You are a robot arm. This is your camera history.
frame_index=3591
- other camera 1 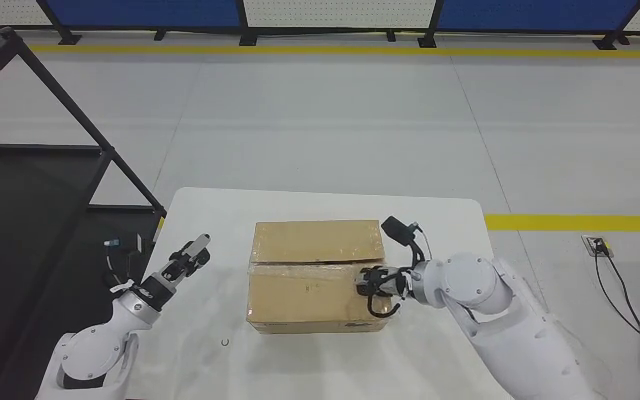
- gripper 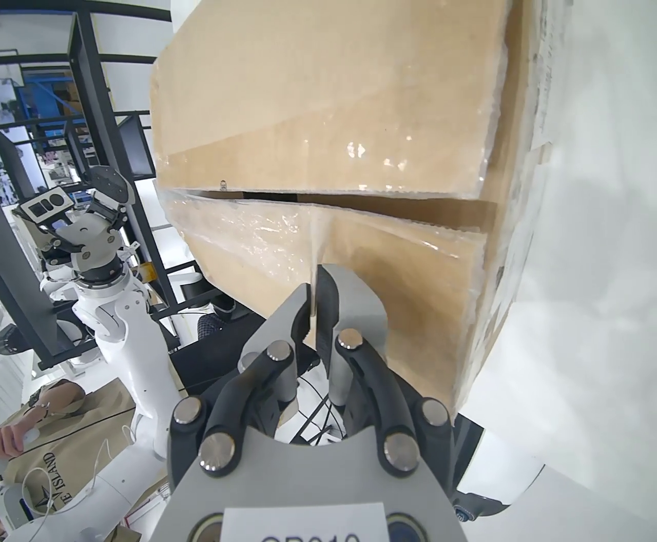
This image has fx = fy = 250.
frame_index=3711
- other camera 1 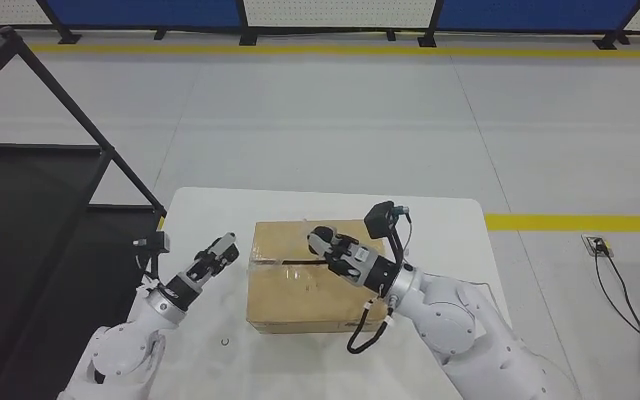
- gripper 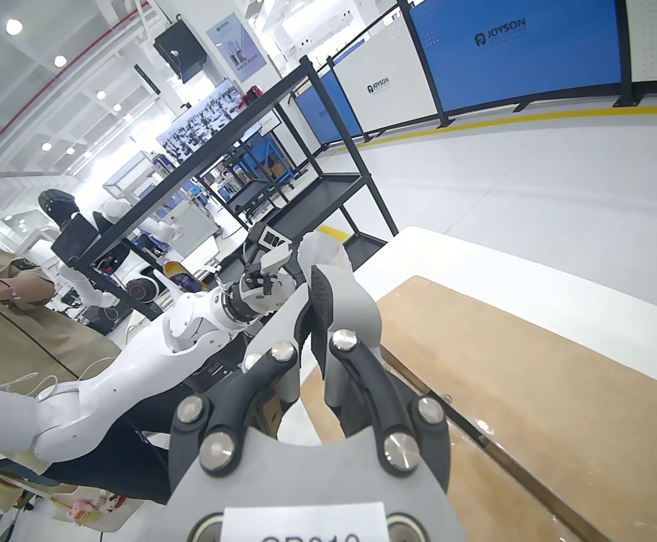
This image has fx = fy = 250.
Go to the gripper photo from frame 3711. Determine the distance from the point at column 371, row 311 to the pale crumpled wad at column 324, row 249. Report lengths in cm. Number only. 4.6
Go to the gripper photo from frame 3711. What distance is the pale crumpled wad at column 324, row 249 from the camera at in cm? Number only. 12.8
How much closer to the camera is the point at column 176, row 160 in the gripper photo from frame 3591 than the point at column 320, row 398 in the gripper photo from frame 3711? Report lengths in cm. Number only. 8.4
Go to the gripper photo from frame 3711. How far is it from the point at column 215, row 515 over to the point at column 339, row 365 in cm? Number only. 4.6
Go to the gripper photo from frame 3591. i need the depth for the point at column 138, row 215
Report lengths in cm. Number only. 65.4
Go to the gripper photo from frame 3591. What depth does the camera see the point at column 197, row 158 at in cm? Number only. 19.0
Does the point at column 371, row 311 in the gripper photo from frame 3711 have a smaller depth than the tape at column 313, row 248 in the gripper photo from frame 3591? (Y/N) Y
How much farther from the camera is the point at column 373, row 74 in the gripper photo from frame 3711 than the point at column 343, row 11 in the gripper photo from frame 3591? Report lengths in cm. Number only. 276.5
